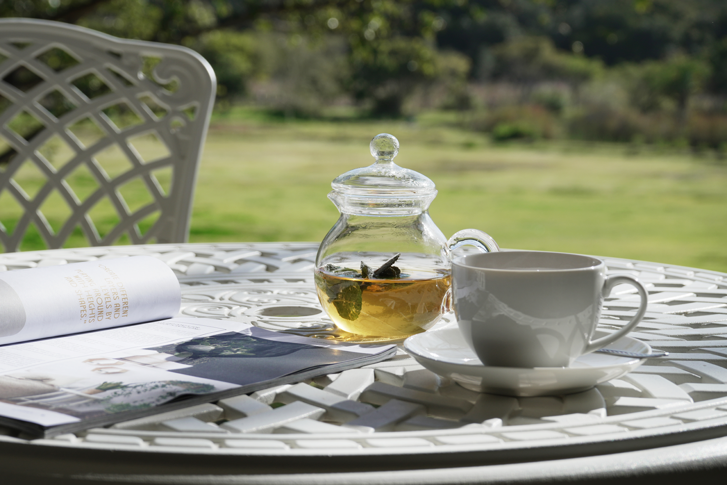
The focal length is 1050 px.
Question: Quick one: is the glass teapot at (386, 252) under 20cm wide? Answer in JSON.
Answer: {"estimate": true}

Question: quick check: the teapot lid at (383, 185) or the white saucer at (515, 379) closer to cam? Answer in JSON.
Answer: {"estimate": "white saucer"}

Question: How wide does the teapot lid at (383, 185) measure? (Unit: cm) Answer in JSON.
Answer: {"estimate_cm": 8}

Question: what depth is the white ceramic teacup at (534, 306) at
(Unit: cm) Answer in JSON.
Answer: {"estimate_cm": 62}

